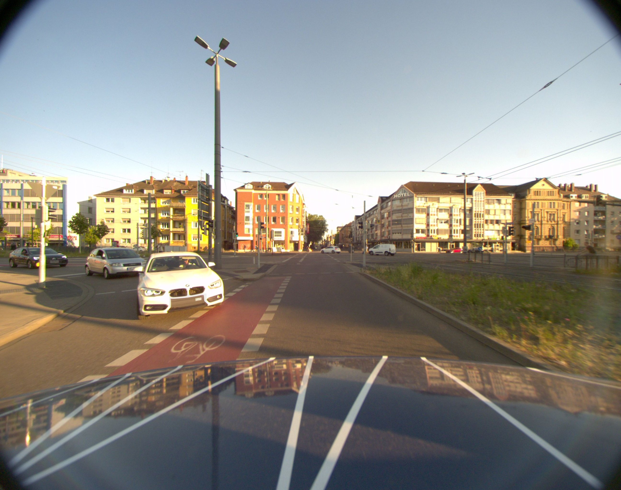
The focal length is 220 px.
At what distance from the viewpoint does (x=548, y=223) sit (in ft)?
210

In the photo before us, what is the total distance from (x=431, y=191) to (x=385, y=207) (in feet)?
45.2

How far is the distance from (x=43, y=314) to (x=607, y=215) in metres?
116

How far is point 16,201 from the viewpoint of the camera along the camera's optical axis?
57.5 m

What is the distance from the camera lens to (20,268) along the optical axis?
653 inches

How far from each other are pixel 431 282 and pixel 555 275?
32.9 ft

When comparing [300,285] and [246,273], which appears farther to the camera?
[246,273]

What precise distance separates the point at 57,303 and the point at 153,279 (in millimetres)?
4440

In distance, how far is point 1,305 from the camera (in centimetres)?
672

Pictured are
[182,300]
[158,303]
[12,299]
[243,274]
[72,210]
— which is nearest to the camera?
[158,303]

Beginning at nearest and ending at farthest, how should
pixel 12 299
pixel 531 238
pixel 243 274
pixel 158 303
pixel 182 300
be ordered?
pixel 158 303 < pixel 182 300 < pixel 12 299 < pixel 243 274 < pixel 531 238

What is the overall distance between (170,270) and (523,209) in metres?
89.7

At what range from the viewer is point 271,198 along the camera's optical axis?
60.4 m

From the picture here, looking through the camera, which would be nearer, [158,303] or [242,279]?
[158,303]

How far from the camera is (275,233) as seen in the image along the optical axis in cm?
6007

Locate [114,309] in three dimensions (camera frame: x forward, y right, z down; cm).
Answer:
(611, -554, 174)

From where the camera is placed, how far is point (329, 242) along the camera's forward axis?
3107 inches

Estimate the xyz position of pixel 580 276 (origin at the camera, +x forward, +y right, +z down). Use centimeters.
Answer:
(1153, 1421, 155)

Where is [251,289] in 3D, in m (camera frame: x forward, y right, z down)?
(8.38, -2.33, 1.63)

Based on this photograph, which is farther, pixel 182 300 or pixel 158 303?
pixel 182 300

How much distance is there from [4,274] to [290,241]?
58.1 metres

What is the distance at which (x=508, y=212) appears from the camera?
2530 inches

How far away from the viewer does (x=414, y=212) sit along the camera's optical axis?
6128cm
